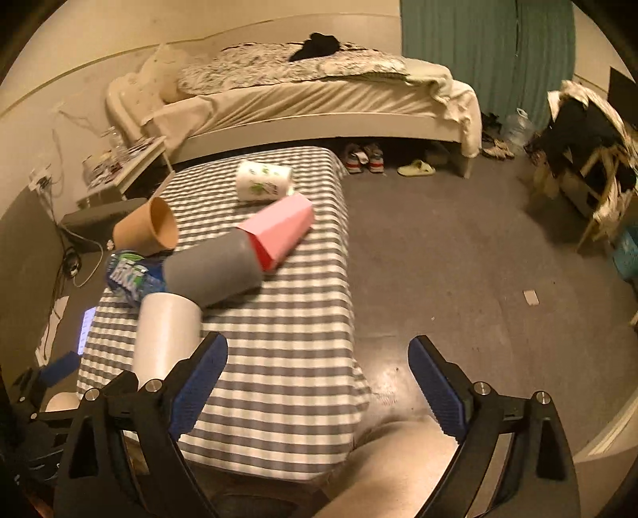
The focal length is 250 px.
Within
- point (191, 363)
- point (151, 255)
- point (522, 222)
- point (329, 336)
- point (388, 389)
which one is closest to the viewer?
point (191, 363)

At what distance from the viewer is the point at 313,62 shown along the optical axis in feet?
3.113

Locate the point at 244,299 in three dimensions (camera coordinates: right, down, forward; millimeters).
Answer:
(-86, 37, 275)

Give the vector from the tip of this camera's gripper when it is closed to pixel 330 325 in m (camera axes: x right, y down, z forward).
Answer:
(0.011, 0.023, 0.117)

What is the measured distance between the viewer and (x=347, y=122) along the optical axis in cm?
109.2

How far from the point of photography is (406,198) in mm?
1183

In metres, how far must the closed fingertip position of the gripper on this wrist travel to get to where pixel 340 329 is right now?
0.119

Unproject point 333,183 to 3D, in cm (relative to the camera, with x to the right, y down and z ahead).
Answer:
(2.7, -14.9, 41.9)

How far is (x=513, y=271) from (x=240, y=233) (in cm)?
111.3

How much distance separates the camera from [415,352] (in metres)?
0.103

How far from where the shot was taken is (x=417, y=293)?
32.85 inches

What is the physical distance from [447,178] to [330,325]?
4.732 ft

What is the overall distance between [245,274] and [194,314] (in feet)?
0.227

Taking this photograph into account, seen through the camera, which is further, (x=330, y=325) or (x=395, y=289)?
(x=395, y=289)

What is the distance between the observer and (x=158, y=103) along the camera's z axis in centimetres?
111.4

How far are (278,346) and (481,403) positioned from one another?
20.5cm

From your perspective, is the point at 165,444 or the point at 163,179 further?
the point at 163,179

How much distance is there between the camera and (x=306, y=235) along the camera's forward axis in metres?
0.330

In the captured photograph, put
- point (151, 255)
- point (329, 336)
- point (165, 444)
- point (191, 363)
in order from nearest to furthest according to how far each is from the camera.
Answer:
point (165, 444)
point (191, 363)
point (329, 336)
point (151, 255)

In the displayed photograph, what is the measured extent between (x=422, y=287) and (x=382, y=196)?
22.31 inches

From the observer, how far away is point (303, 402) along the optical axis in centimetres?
19.9

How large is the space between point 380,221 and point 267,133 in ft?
2.431

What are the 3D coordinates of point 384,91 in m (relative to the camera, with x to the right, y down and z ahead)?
(0.326, -0.873, 0.961)

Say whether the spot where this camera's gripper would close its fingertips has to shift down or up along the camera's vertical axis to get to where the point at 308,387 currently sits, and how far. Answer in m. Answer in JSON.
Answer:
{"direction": "down", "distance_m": 0.075}

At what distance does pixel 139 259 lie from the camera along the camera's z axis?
252mm

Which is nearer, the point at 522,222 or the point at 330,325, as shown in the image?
the point at 330,325

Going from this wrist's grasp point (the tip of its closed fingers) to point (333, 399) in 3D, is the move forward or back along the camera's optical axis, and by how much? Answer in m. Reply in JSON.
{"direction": "forward", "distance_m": 0.070}
